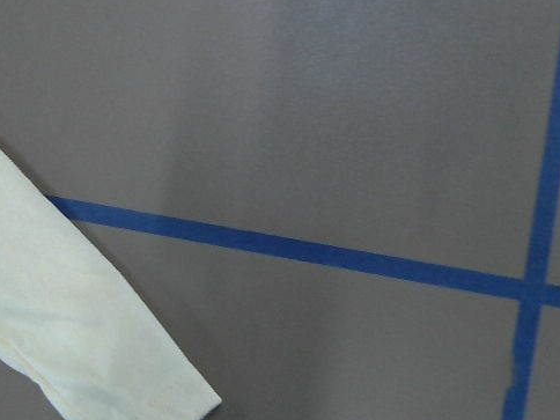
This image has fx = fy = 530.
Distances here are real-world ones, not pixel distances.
Input: What's the length of the vector from the spot at (337,59) to the spot at (23,194)? Use a full sentence.
Output: Going straight from the spot at (337,59) to the spot at (23,194) covers 167 mm.
Input: What's the length of the vector from the spot at (432,304) to the spot at (274,9)? Use a full sentence.
Output: Going straight from the spot at (432,304) to the spot at (274,9) covers 162 mm.
Input: What's the length of the vector from the spot at (433,339) to the spot at (437,141)? Use a full sentence.
Output: Going straight from the spot at (433,339) to the spot at (437,141) covers 94 mm.
Input: What's the z-distance of the spot at (23,194) from the camera? Tell me briefly.
Output: The camera depth at the spot at (23,194) is 256 mm.
Input: please estimate depth for the spot at (337,59)
Use a full sentence.
Output: The distance between the lens and the spot at (337,59) is 263 mm.
Input: Looking at this photo, what's the depth of the spot at (274,9)? Tell me briefly.
Output: The spot at (274,9) is at a depth of 265 mm.
Input: How much distance separates the camera from the spot at (432,304)? Tell me briefly.
Output: The spot at (432,304) is at a depth of 255 mm.
Input: What's the range from the camera to the spot at (437,141)? Use a full sentence.
Output: The spot at (437,141) appears at a camera distance of 259 mm.
